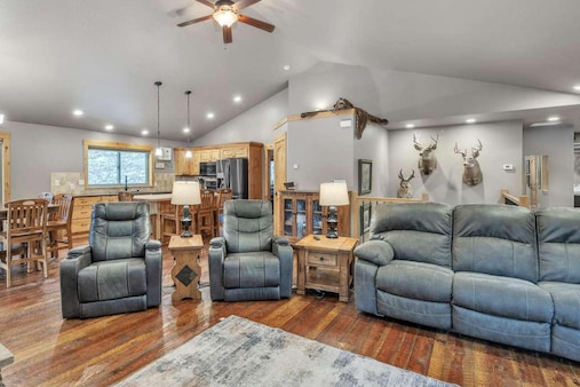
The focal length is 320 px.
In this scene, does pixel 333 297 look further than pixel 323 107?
No

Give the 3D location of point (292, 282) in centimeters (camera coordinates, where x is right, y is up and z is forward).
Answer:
(1, -99, 368)

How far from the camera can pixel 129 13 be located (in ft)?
12.6

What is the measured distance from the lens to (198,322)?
2.90m

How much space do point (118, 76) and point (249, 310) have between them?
4.47m

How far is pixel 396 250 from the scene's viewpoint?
341 centimetres

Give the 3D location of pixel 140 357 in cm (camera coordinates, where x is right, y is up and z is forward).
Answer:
(-111, -121, 232)

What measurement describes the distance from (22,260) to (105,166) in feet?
13.7

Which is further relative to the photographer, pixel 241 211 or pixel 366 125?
pixel 366 125

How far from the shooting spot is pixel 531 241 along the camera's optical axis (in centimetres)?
306

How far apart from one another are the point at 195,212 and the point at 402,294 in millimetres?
3961

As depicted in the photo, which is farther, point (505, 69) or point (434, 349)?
point (505, 69)

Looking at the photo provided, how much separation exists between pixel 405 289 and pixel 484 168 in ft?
15.0

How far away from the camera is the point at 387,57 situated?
481 cm

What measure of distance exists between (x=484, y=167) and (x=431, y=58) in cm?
291

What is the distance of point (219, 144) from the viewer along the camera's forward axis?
8.28m

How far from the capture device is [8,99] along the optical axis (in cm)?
495

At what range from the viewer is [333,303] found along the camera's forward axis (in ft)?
11.3

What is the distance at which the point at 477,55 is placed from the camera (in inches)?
160

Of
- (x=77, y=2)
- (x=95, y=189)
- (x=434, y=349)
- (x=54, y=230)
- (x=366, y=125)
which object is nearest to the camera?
(x=434, y=349)

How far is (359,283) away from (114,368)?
2.15 meters

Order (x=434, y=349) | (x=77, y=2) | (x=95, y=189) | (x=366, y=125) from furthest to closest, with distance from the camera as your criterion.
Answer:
(x=95, y=189) → (x=366, y=125) → (x=77, y=2) → (x=434, y=349)

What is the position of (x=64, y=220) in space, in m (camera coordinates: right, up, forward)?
(-3.36, -0.40, 4.49)
